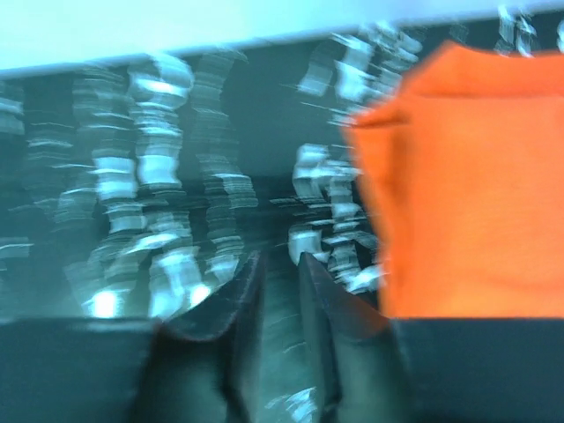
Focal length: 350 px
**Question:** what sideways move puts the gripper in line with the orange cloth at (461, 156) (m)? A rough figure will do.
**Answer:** right 0.09 m

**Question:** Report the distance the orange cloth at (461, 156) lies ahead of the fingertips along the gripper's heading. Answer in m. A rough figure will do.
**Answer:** 0.05 m

